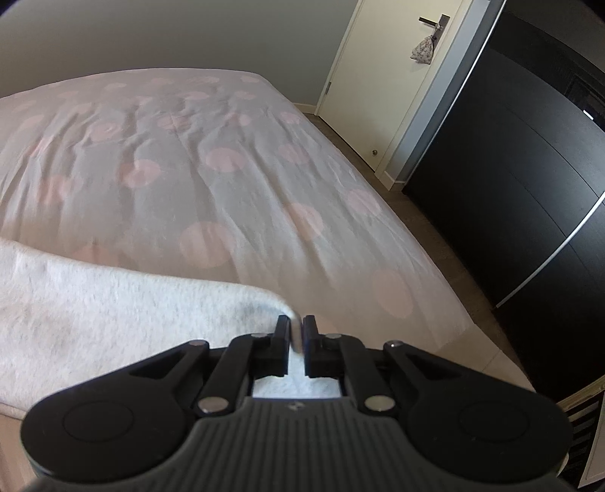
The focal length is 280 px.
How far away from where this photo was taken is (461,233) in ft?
4.146

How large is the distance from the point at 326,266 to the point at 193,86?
2.075 ft

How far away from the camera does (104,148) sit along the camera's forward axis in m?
0.370

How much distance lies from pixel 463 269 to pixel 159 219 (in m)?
1.406

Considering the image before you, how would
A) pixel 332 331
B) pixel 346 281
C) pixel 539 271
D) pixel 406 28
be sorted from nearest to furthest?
pixel 332 331 < pixel 346 281 < pixel 539 271 < pixel 406 28

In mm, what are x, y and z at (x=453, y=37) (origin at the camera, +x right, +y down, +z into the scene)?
(754, -1056, 906)

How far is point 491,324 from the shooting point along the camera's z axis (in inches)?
42.81

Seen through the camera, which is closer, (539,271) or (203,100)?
(203,100)

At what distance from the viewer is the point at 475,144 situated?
107.6 cm

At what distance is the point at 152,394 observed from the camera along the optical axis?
5.5 centimetres

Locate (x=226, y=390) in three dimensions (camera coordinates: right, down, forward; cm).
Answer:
(-1.8, 3.3, 6.2)

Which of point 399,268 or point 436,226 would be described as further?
point 436,226

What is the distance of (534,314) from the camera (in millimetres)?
941

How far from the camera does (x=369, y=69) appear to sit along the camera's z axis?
144.5cm

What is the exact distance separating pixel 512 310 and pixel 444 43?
1.345m

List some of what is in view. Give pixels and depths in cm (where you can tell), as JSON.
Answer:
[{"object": "bed", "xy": [188, 170], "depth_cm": 39.4}, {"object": "door", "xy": [389, 75], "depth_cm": 134.2}, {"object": "sweatshirt", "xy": [114, 310]}]

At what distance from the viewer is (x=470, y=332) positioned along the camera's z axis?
335 mm

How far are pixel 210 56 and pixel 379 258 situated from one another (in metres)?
1.619
